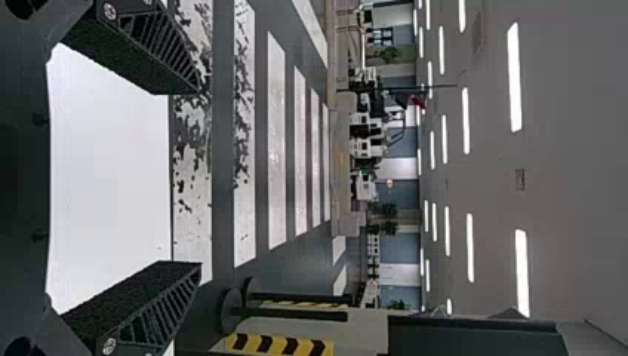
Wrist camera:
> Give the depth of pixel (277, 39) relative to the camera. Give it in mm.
Depth: 3574mm.
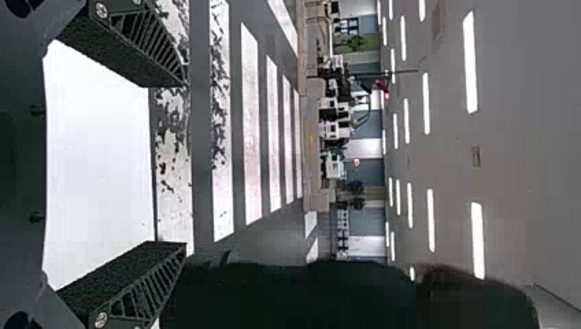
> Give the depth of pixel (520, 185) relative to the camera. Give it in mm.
Depth: 2748mm.
